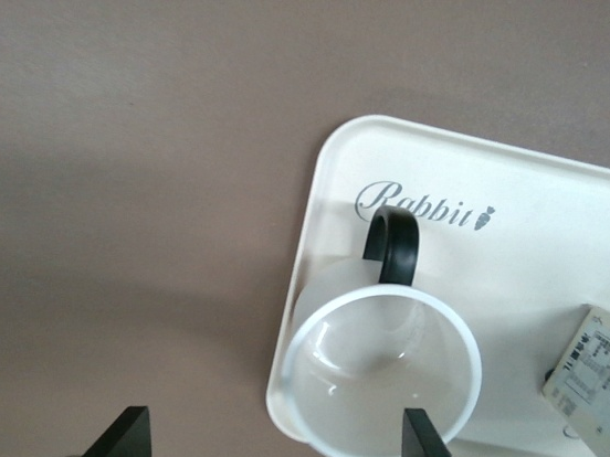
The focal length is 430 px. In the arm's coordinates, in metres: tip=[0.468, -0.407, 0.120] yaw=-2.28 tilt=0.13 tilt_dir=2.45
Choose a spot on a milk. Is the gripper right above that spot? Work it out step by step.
Milk: pixel (609, 371)
Spot straight below the gripper: (281, 380)
Offset right in the image ≈ 0.191 m
Offset up in the image ≈ -0.020 m, ignoring height (the point only appears above the landing spot because of the viewpoint)
Image right, in the arm's axes = (cos(yaw), sin(yaw)) = (cos(-2.28), sin(-2.28)) = (-0.651, -0.759)
Image up, in the arm's axes = (-sin(yaw), cos(yaw)) = (0.759, -0.651)
Move = offset right × image right + offset up × image up = 0.191 × (-0.651, -0.759) + (-0.020) × (0.759, -0.651) = (-0.140, -0.132) m
New position = tip + move = (0.468, -0.407) + (-0.140, -0.132) = (0.328, -0.539) m
Distance to move = √((-0.140)² + (-0.132)²) = 0.192 m
Lined up (within 0.02 m)? 0.192 ≥ 0.02, so no
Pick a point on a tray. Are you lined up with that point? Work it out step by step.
Tray: pixel (521, 242)
Spot straight below the gripper: (281, 380)
Offset right in the image ≈ 0.152 m
Offset up in the image ≈ 0.052 m
Image right, in the arm's axes = (cos(yaw), sin(yaw)) = (cos(-2.28), sin(-2.28)) = (-0.651, -0.759)
Image up, in the arm's axes = (-sin(yaw), cos(yaw)) = (0.759, -0.651)
Move = offset right × image right + offset up × image up = 0.152 × (-0.651, -0.759) + 0.052 × (0.759, -0.651) = (-0.059, -0.149) m
New position = tip + move = (0.468, -0.407) + (-0.059, -0.149) = (0.409, -0.556) m
Distance to move = √((-0.059)² + (-0.149)²) = 0.160 m
Lined up (within 0.02 m)? 0.160 ≥ 0.02, so no
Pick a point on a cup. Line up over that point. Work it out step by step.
Cup: pixel (384, 375)
Spot straight below the gripper: (281, 380)
Offset right in the image ≈ 0.065 m
Offset up in the image ≈ -0.038 m
Image right, in the arm's axes = (cos(yaw), sin(yaw)) = (cos(-2.28), sin(-2.28)) = (-0.651, -0.759)
Image up, in the arm's axes = (-sin(yaw), cos(yaw)) = (0.759, -0.651)
Move = offset right × image right + offset up × image up = 0.065 × (-0.651, -0.759) + (-0.038) × (0.759, -0.651) = (-0.071, -0.025) m
New position = tip + move = (0.468, -0.407) + (-0.071, -0.025) = (0.397, -0.432) m
Distance to move = √((-0.071)² + (-0.025)²) = 0.075 m
Lined up before moving (within 0.02 m)? 0.075 ≥ 0.02, so no
